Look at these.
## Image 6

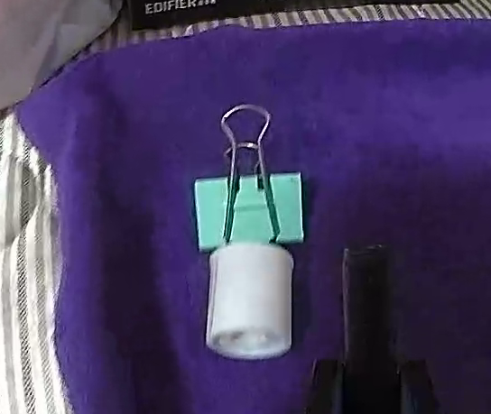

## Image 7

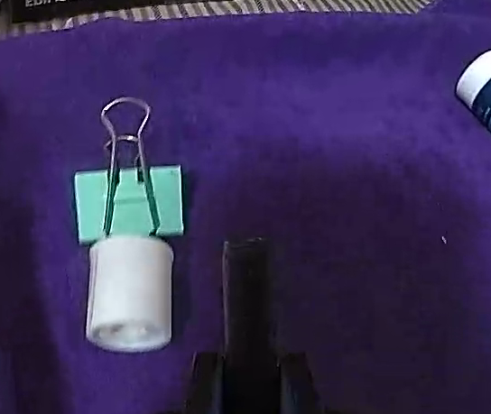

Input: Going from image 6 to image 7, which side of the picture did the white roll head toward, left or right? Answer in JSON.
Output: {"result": "left"}
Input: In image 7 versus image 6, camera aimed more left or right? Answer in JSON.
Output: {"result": "right"}
